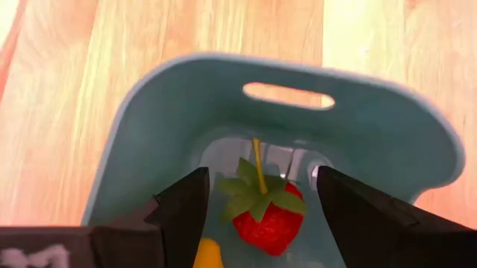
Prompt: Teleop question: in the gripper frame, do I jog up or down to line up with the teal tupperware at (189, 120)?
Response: Up.

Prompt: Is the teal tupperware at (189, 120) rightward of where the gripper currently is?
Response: No.

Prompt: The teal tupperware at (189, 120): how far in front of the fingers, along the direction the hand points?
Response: 1.1 cm.

